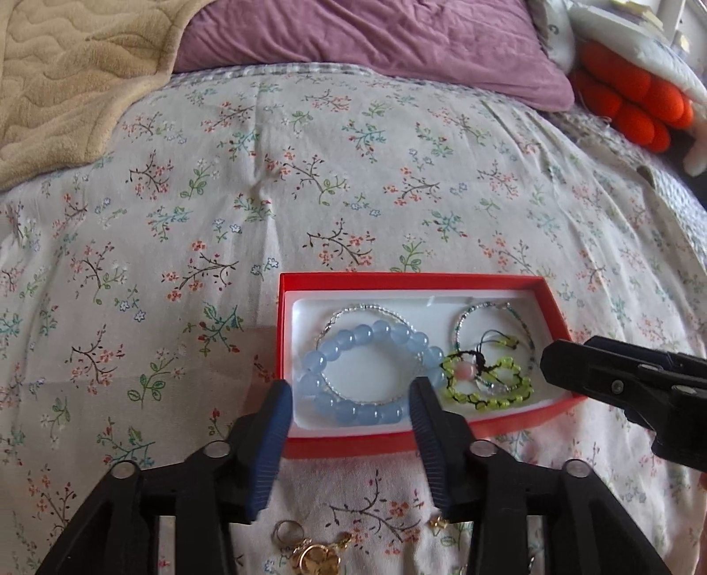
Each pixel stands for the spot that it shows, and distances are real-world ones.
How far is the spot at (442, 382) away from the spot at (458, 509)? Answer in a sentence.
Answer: I get 4.4 inches.
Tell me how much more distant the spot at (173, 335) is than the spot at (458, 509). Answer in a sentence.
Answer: The spot at (173, 335) sits 5.4 inches further back.
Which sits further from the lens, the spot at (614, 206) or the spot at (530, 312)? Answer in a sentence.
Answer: The spot at (614, 206), it's more distant.
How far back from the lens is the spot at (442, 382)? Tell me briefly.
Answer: About 6.7 inches from the camera.
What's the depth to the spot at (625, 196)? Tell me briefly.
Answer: Approximately 13.7 inches.
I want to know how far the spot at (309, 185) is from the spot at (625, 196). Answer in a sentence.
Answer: I get 18.2 inches.
